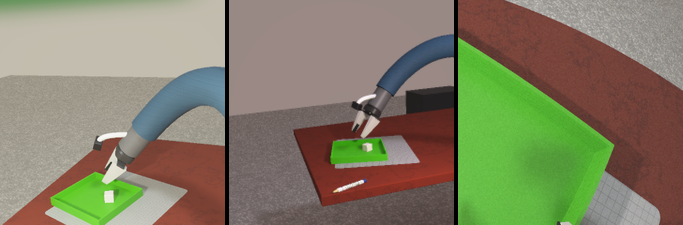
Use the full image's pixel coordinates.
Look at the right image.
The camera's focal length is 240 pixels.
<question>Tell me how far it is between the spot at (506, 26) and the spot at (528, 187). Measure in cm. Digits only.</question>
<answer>13.8</answer>
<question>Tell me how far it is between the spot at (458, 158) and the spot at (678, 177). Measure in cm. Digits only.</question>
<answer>21.0</answer>
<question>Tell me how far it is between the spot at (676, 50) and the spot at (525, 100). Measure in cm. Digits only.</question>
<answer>171.0</answer>
